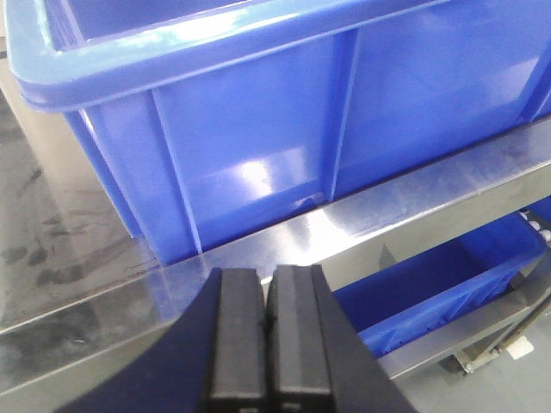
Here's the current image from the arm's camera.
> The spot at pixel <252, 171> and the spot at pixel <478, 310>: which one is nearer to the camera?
Between the spot at pixel <478, 310> and the spot at pixel <252, 171>, the nearer to the camera turns out to be the spot at pixel <252, 171>.
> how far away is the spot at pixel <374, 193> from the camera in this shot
Relative to the camera, the spot at pixel <374, 193> sits at a depth of 30.2 cm.
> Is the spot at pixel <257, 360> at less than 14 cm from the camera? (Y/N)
Y.
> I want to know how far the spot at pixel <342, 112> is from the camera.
From the viewpoint of this photo, the spot at pixel <342, 112> is 24.2 cm away.
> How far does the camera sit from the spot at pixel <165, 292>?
The camera is separated from the spot at pixel <165, 292> by 26.1 cm.
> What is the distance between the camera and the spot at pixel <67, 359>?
The distance from the camera to the spot at pixel <67, 359> comes out to 23.5 cm.
